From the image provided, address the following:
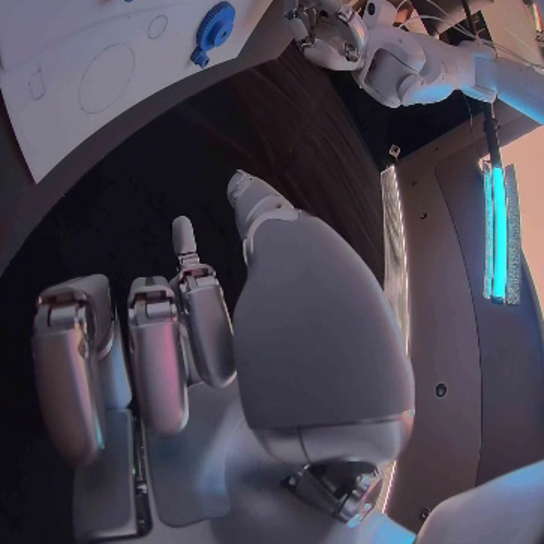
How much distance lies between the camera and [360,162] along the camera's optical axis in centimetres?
206.8

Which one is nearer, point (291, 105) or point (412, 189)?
point (291, 105)

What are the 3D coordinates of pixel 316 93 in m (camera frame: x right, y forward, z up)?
(0.472, 1.620, 1.343)

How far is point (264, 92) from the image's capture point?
99.2cm

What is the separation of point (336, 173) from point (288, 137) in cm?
56.9

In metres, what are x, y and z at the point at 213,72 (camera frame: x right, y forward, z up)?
(-0.109, 0.319, 0.325)

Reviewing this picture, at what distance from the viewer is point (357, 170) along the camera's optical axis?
6.270ft

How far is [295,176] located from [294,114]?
1.474 ft

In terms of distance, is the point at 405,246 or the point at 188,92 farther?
the point at 405,246

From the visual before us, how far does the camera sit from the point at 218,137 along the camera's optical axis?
0.68 m

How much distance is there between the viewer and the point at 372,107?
2.21 m

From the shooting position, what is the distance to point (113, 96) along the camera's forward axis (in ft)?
0.43

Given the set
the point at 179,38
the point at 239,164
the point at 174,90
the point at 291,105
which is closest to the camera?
the point at 179,38

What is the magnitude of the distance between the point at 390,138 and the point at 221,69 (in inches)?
117.05

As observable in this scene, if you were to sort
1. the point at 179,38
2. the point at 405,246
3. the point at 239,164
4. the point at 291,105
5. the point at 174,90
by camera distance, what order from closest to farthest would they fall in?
the point at 179,38
the point at 174,90
the point at 239,164
the point at 291,105
the point at 405,246

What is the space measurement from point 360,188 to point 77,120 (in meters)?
2.12

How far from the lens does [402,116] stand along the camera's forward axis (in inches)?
84.81

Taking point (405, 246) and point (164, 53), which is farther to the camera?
point (405, 246)

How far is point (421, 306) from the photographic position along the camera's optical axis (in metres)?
1.46

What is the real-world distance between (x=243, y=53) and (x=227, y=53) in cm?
10.4

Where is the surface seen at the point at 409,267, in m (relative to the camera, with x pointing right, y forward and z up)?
(1.326, 1.716, 0.018)

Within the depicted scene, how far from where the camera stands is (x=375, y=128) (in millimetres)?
2360

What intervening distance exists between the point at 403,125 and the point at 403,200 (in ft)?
3.08
